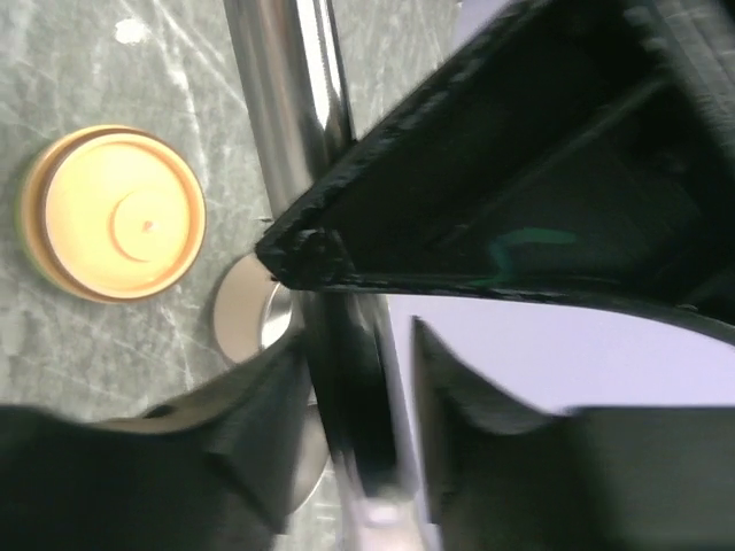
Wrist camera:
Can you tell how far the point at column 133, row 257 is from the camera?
29.5 centimeters
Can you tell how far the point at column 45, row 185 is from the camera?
24.4 centimeters
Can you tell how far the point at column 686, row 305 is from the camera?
8.4 centimeters
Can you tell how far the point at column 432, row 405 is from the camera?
8.5 centimeters
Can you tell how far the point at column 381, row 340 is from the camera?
11.4 centimeters
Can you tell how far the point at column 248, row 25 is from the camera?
9.0 centimeters
